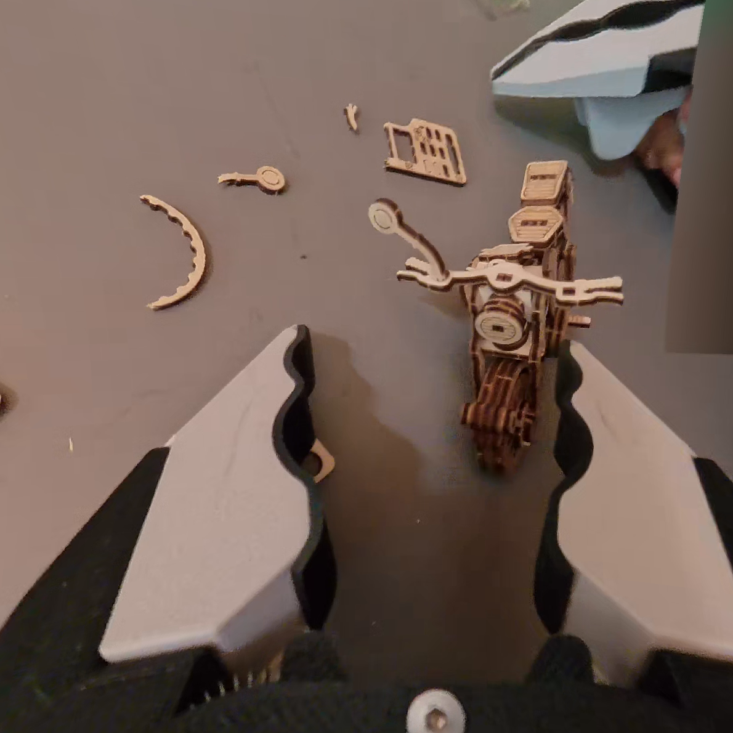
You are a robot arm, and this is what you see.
the surface at (669, 541) distance to camera (m): 0.066
the surface at (303, 98) distance from the surface at (568, 624) (m): 0.195
viewer distance to the surface at (167, 85) (m): 0.175
